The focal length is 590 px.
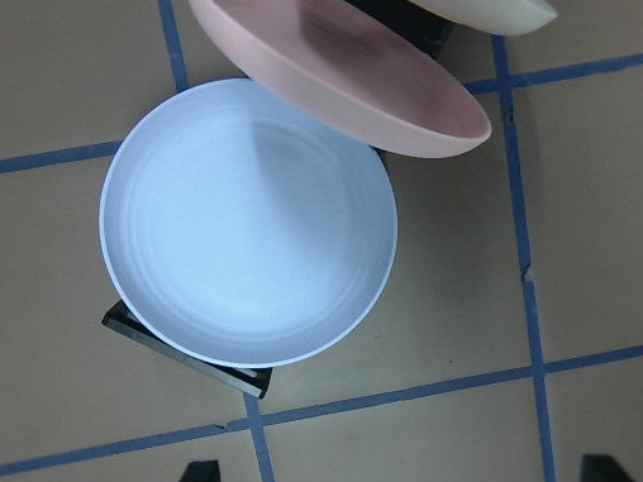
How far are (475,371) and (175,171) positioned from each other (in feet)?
0.95

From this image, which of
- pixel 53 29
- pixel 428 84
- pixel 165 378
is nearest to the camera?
pixel 428 84

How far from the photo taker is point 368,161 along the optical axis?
422mm

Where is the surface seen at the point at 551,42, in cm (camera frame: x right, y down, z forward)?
(17.7, -15.3, 45.0)

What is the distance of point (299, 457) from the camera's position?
0.49 meters

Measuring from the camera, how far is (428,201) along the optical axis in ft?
1.53

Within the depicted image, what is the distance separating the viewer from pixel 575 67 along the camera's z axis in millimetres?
453

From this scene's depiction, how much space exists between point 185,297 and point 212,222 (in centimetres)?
5.9

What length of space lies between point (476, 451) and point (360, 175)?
0.26 m

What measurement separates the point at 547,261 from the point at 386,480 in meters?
0.23

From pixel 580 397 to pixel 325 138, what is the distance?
0.31 meters

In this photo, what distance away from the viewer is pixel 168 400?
484 mm

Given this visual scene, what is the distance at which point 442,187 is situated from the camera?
0.47 metres

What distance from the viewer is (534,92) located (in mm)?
455

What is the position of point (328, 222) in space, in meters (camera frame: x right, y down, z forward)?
(0.005, -0.014, 0.441)

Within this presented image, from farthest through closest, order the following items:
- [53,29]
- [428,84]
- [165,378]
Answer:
[165,378], [53,29], [428,84]

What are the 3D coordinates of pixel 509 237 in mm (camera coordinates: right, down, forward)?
(153, -3, 471)

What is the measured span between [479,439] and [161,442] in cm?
26.9

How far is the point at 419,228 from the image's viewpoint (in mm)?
469

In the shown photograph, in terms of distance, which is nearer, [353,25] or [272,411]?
[353,25]

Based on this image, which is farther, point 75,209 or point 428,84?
point 75,209

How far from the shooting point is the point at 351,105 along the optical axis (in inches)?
10.63

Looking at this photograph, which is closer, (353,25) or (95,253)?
(353,25)
